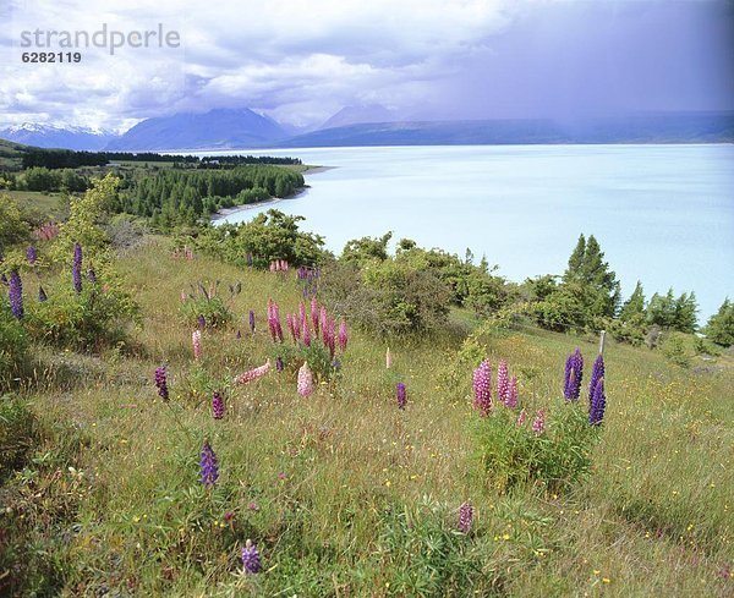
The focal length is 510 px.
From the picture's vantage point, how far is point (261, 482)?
2959 mm

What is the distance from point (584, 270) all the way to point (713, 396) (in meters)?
45.8

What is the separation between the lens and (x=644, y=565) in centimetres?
288

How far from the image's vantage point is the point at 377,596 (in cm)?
226

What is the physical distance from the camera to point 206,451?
7.98 ft

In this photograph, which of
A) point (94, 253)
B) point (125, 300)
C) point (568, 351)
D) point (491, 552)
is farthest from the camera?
point (568, 351)

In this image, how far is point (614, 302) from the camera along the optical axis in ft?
171

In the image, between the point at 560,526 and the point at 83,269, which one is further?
the point at 83,269

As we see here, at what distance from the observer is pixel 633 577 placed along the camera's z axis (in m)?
2.64

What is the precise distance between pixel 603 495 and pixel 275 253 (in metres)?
14.9

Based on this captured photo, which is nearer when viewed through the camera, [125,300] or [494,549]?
[494,549]

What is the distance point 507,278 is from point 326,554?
29.6 meters

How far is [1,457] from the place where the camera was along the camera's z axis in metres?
3.08

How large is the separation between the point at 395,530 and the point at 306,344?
3.45 m

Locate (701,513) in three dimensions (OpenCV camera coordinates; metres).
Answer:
(2.50, 1.60, 3.80)

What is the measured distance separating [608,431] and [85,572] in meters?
4.89

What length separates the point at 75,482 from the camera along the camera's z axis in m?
2.81

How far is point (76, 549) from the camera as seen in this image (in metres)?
2.39

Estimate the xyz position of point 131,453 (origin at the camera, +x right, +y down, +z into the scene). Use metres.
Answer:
(-1.45, 0.95, 3.14)

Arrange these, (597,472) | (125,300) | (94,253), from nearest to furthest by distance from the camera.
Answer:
(597,472), (125,300), (94,253)

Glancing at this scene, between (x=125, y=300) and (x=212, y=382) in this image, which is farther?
(x=125, y=300)

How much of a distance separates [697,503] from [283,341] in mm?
4345

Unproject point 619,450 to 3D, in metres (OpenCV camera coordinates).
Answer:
(2.41, 1.45, 4.87)
